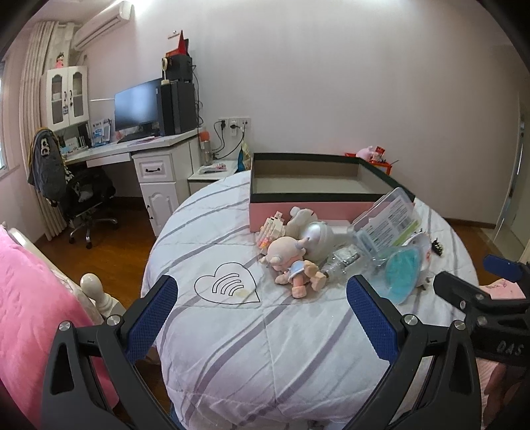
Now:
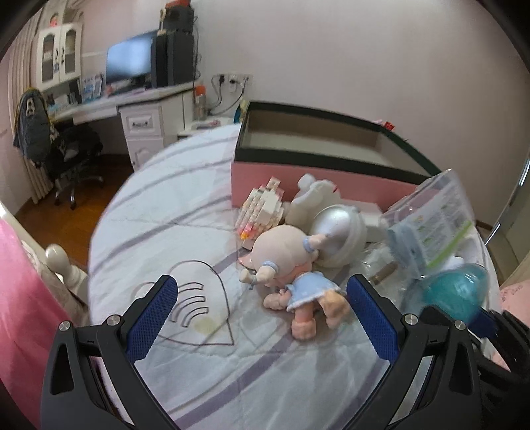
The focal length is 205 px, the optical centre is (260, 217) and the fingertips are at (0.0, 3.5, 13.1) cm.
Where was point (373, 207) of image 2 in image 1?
[344, 222]
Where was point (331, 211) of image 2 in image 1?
[310, 225]
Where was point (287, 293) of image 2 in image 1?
[288, 272]
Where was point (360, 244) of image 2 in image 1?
[329, 242]
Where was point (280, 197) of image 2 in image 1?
[283, 222]
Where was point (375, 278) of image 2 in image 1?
[343, 264]
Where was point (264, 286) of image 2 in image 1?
[275, 271]
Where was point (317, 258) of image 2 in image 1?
[305, 253]
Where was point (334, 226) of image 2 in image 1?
[311, 233]
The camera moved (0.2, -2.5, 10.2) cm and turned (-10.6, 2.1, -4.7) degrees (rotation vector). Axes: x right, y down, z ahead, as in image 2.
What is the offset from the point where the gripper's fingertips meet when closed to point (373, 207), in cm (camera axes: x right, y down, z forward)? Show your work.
Same point in image 1: (344, 222)
Lens distortion: too large to triangulate
Depth by eye ≈ 18.0 cm
Right of the camera ≈ 11.2 cm
Down from the camera ≈ -1.0 cm
From the fingertips = (right, down, depth) - fingertips = (11.2, -1.0, 18.0) - (0.0, 3.5, 13.1) = (11.2, -4.5, 4.9) cm
Would the fingertips close on that exact spot? no
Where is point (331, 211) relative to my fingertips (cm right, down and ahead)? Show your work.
Same point in image 1: (310, 225)
Lens distortion: small
Corrected for the turn = (310, 225) rotated by (10.6, -2.1, 4.7) degrees = (303, 191)
Disparity in x = 303 - 331 = -28 px
Pixels from centre = 303 - 260 = 43 px
Depth = (focal length × move right - pixels from centre × move ahead) / disparity = (205 × 0.2 - 43 × 10.2) / (-28) = (41 - 438.6) / (-28) = -397.6 / (-28) = 14.2 cm
Right of the camera ≈ 5.2 cm
Down from the camera ≈ -0.4 cm
From the fingertips = (right, down, depth) - fingertips = (5.2, -0.4, 14.2) - (0.0, 3.5, 13.1) = (5.2, -3.9, 1.1) cm
Would the fingertips close on that exact spot? no
